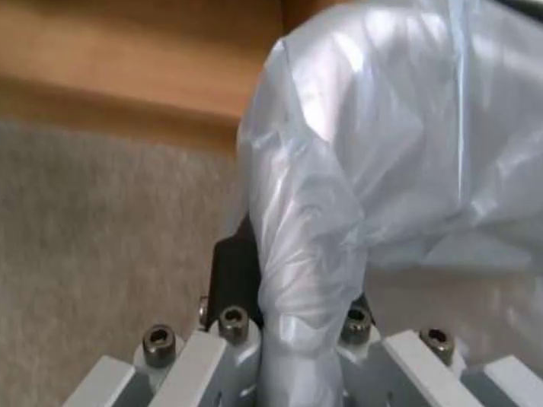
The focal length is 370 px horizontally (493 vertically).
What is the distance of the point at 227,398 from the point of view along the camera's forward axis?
8.9 centimetres

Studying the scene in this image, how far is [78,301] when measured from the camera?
0.350 metres

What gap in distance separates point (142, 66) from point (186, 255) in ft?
0.543

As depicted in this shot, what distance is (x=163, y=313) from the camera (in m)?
0.372

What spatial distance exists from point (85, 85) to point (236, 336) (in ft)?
1.176

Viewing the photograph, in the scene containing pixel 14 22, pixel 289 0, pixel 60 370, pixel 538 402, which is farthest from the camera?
pixel 289 0

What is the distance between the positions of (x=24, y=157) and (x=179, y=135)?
17.0 cm

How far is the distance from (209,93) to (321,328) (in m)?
0.351

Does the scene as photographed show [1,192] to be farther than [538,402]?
Yes

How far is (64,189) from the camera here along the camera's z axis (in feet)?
1.264

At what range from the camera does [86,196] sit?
15.37 inches

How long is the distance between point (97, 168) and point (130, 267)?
98 millimetres

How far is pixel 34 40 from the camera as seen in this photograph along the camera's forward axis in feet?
1.246

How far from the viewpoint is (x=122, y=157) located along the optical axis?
1.375ft

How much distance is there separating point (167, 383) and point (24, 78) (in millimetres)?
386

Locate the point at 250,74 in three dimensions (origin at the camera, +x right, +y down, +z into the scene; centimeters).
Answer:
(-2.6, -11.5, 44.6)

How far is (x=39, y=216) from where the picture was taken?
14.46 inches

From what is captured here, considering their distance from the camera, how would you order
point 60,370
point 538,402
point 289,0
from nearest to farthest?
point 538,402, point 60,370, point 289,0

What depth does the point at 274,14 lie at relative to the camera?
0.496m

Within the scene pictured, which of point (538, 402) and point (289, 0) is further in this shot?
point (289, 0)

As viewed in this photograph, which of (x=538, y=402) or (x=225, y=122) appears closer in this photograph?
(x=538, y=402)

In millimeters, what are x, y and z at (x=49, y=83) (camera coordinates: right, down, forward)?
(-229, -93, 367)

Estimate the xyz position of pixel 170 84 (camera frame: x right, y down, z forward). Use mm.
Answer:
(-112, -99, 409)
